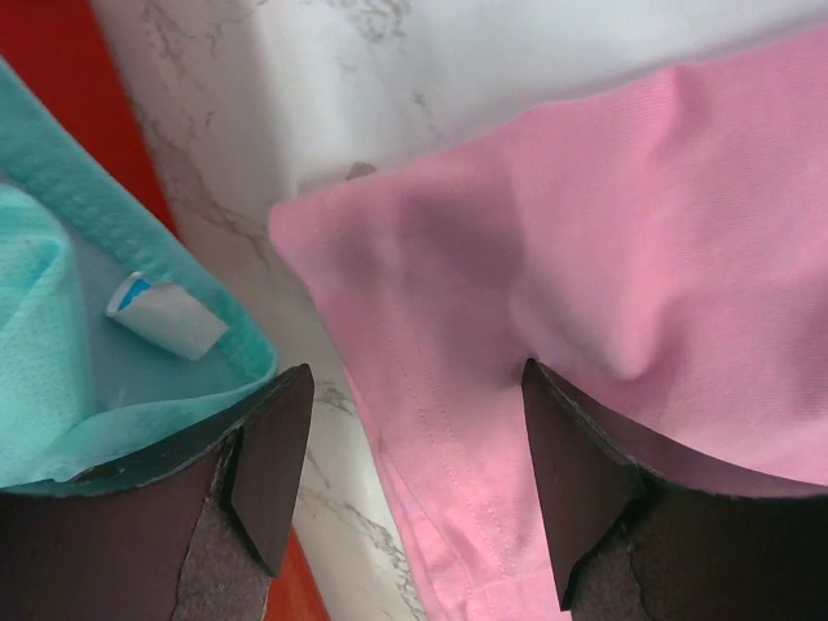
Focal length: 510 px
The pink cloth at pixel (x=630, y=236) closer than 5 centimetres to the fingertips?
No.
